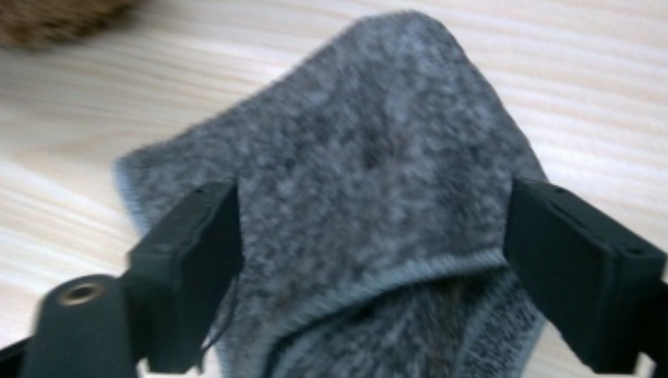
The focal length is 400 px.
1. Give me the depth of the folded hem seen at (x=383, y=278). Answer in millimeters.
99 millimeters
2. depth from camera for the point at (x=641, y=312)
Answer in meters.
0.065 meters
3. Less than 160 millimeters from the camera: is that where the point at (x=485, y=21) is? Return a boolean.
false
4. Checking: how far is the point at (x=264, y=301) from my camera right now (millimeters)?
147 millimeters
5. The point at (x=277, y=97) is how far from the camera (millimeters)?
173 millimeters
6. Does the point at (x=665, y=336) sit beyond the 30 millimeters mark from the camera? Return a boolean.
true
